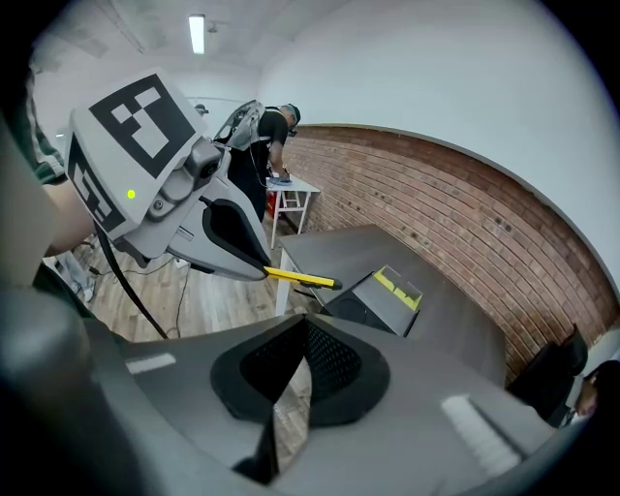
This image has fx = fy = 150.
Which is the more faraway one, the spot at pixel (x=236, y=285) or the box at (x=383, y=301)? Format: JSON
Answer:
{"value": "spot at pixel (x=236, y=285)"}
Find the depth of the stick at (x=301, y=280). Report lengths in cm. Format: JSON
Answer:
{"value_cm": 15.9}
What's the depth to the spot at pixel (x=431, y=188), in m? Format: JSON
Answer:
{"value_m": 0.698}
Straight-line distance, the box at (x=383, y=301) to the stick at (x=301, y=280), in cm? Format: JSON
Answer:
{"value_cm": 35.9}
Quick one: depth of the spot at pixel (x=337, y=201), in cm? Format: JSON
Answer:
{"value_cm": 137.1}
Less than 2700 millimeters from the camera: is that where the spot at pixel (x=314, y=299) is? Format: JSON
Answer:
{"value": true}
